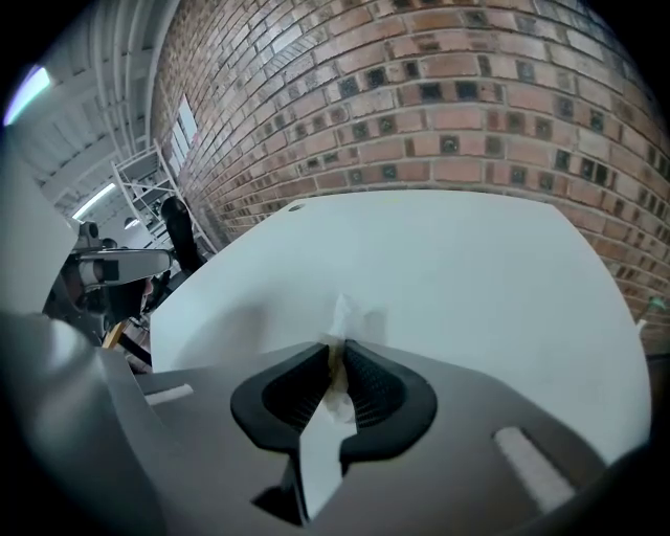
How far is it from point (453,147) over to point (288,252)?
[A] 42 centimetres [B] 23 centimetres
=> A
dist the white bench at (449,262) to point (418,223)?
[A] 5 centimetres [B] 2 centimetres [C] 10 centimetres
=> C
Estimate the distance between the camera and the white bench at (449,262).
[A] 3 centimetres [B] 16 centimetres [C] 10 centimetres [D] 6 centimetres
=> B
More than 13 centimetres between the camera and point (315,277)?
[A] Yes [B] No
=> A
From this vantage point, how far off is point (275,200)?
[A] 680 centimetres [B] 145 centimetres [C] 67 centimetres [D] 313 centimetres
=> C
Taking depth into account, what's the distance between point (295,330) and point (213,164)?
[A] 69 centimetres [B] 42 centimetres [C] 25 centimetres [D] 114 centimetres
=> D
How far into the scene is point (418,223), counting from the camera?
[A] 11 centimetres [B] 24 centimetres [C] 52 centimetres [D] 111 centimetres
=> B
